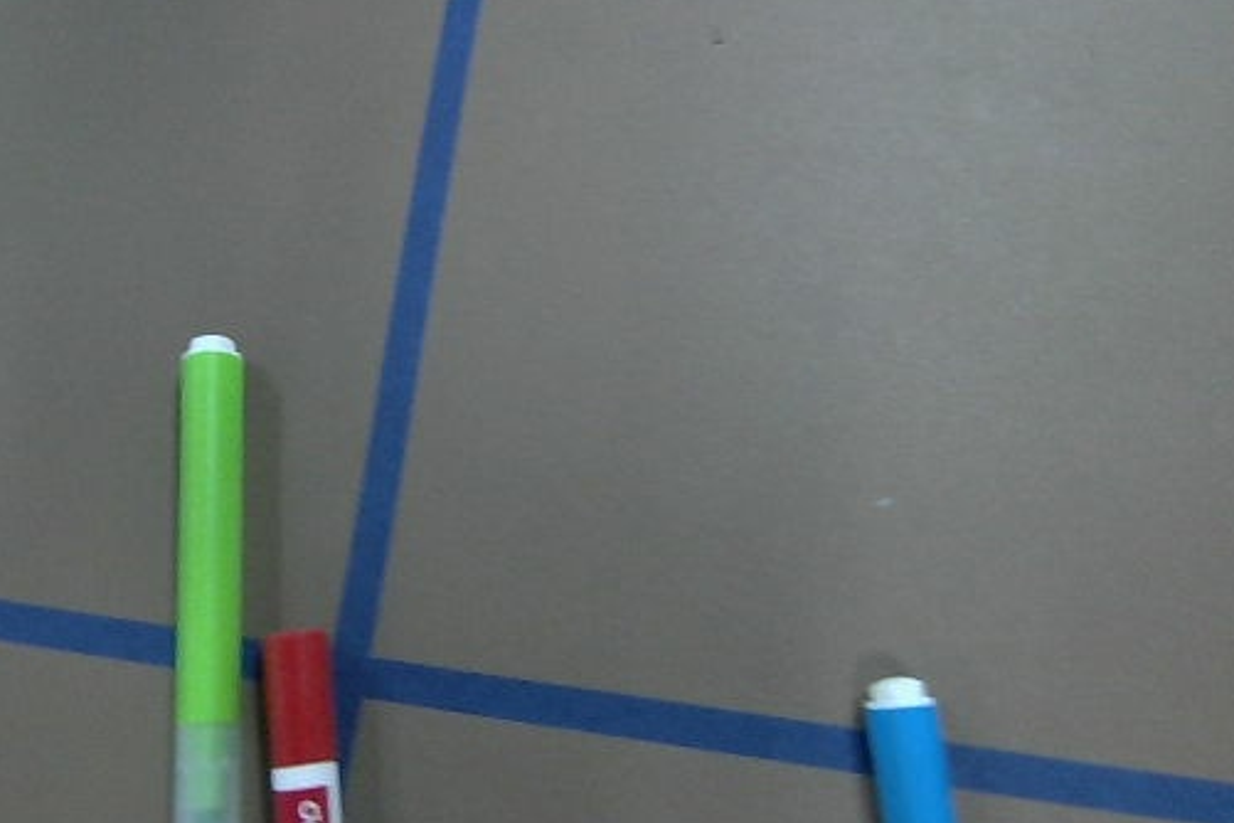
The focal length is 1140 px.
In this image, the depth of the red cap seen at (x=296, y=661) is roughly 27.1cm.
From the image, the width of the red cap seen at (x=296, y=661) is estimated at 1.6cm.
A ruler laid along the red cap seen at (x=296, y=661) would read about 3.0cm.
